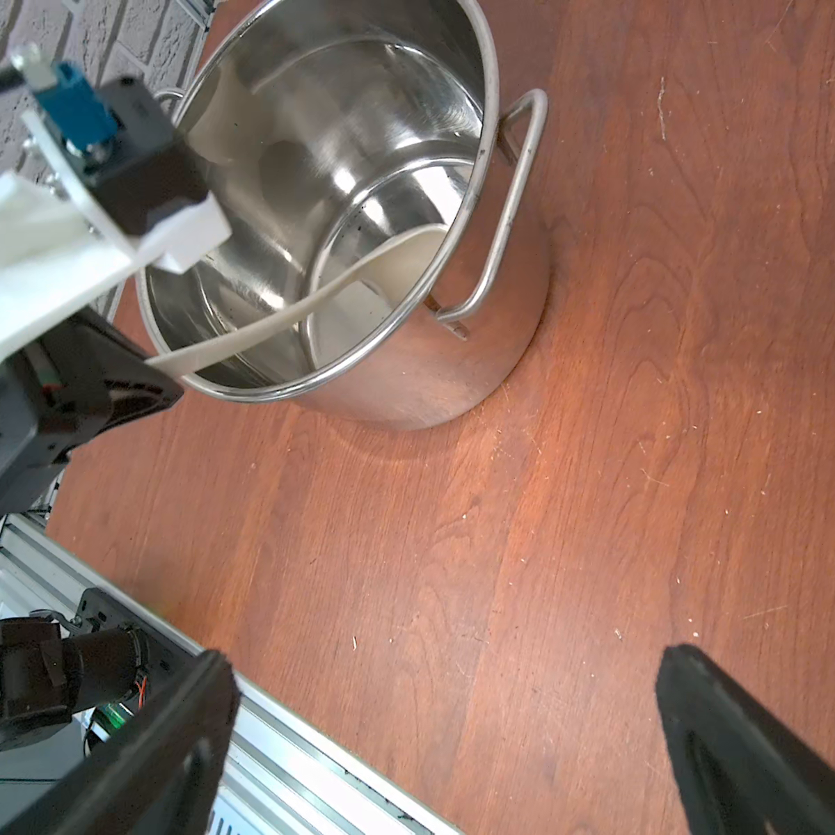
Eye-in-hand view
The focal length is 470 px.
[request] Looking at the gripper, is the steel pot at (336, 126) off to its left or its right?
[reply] Left
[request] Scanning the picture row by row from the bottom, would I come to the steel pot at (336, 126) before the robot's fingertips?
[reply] No
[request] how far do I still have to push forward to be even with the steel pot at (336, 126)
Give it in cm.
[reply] Roughly 38.9 cm
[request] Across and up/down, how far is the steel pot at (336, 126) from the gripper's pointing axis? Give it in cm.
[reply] Left by 10.1 cm and up by 11.1 cm
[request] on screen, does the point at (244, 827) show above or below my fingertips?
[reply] Below
